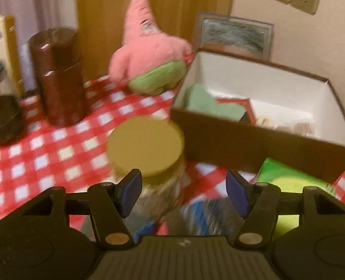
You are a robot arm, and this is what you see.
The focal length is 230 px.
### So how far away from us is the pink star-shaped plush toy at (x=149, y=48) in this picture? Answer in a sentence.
The camera is 477 mm from the pink star-shaped plush toy at (x=149, y=48).

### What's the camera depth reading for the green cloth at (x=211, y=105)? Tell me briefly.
Around 459 mm.

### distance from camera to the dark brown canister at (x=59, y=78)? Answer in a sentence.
It's about 390 mm away.

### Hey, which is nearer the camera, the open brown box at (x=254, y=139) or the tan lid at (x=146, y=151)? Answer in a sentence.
Pretty sure it's the tan lid.

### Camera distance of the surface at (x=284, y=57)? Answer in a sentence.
I'd say 580 mm.

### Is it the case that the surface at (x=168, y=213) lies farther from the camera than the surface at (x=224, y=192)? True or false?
False

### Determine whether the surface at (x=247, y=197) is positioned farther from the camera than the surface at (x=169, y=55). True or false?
False

